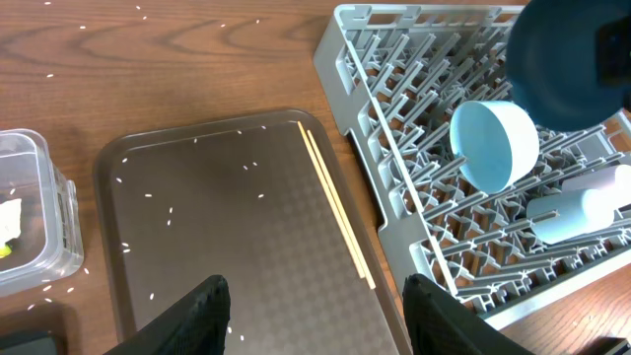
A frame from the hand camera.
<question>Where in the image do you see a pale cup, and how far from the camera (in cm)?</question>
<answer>[576, 212], 44.7 cm</answer>
